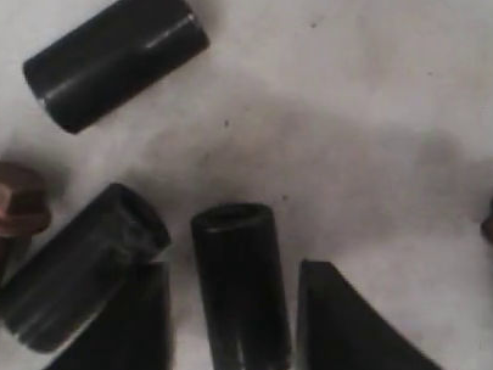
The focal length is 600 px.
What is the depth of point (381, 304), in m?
0.142
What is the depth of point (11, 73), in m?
0.131
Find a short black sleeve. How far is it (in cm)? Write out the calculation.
Pixel: (241, 291)
Edges: (203, 299), (283, 287)
Size in pixels = sqrt((283 - 203)^2 + (299 - 287)^2) = 81 px
Real size ≈ 1.7 cm
Depth = focal length * real size / size in pixels = 600 * 1.7 / 81 = 12.6 cm
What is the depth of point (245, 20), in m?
0.132
